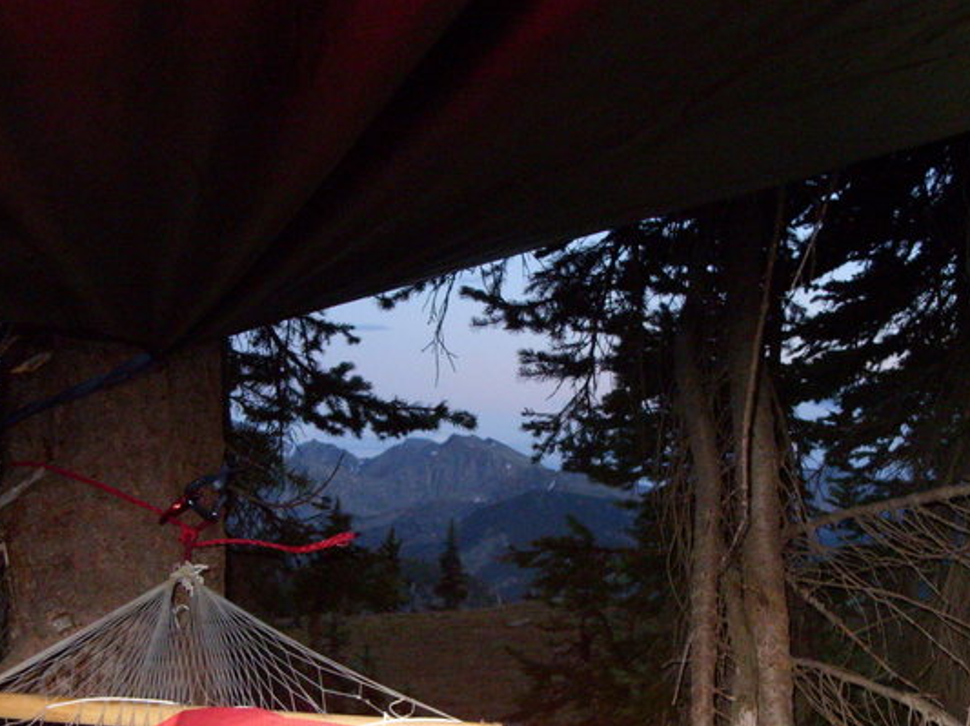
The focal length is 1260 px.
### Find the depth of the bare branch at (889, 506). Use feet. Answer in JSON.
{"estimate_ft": 9.2}

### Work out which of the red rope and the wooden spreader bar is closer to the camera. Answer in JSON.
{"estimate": "wooden spreader bar"}

